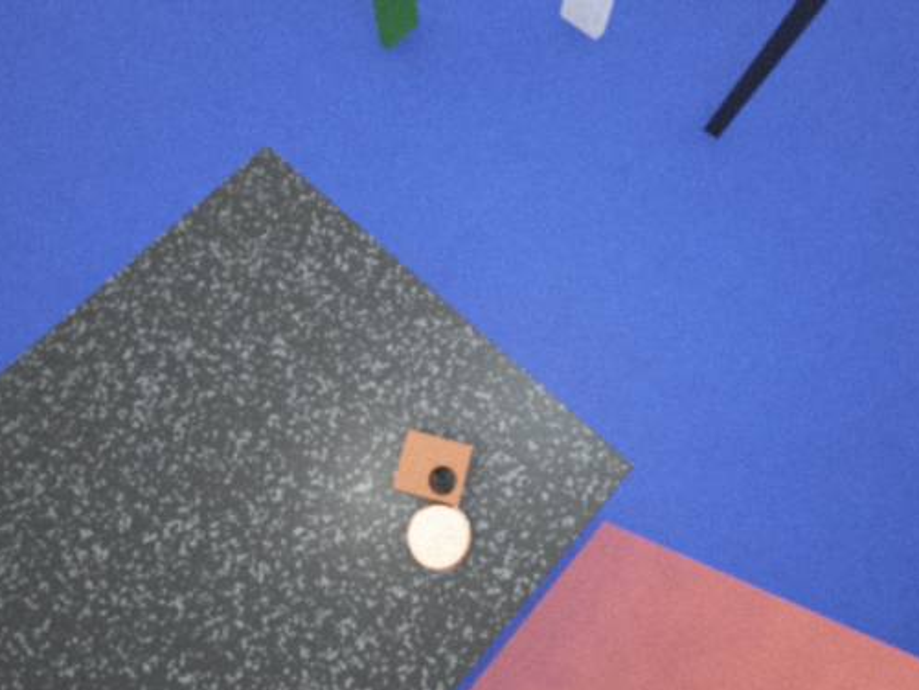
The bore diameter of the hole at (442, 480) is 39 mm.
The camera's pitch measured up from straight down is 15 degrees.
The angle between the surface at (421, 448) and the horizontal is 0 degrees.
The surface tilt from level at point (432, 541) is 0 degrees.
